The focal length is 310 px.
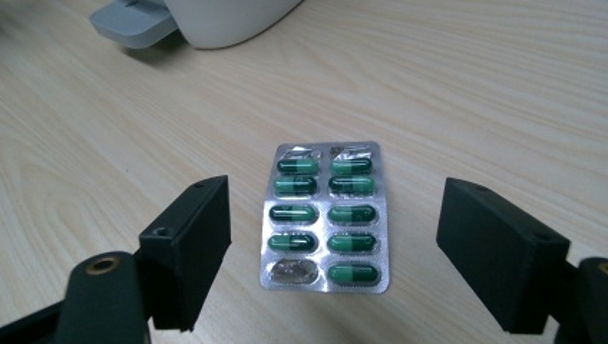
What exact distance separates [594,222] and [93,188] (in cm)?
24.8

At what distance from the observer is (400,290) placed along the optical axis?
0.127 metres

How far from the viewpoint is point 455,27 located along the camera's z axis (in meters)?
0.214

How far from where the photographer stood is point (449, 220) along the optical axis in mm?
93

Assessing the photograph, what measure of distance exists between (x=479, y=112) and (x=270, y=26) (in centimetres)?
16.6

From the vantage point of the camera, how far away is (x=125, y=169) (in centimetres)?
18.5

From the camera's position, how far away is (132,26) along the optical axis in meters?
0.217

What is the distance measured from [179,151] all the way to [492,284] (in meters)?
0.168

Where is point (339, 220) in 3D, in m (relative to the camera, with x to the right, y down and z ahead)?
(0.015, 0.021, 0.135)

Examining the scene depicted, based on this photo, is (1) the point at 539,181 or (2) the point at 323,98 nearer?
(1) the point at 539,181

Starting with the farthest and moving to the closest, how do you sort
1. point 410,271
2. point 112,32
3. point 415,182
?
point 112,32, point 415,182, point 410,271

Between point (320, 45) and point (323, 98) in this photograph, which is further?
point (320, 45)

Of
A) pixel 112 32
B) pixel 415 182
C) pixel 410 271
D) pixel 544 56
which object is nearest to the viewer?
pixel 410 271

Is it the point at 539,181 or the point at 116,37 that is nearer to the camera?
the point at 539,181

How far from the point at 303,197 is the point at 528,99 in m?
0.138

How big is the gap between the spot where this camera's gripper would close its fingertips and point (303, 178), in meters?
0.034

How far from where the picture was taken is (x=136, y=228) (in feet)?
0.529

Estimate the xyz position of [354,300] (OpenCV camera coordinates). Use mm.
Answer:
(21, 53, 127)

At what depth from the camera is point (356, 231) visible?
5.30 inches

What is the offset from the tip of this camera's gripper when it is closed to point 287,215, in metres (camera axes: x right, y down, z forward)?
(-0.016, 0.013, 0.026)

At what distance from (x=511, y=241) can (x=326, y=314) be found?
0.263ft

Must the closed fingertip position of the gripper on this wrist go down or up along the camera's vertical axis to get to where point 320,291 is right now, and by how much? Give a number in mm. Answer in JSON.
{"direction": "down", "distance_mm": 44}

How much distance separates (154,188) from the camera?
0.571 feet

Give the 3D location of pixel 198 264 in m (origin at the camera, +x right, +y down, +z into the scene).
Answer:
(-0.025, 0.022, 0.074)

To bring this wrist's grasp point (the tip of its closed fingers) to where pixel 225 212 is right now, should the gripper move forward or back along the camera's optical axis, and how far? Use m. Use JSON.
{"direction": "back", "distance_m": 0.017}

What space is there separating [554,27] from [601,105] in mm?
69

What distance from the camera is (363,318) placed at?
0.123 m
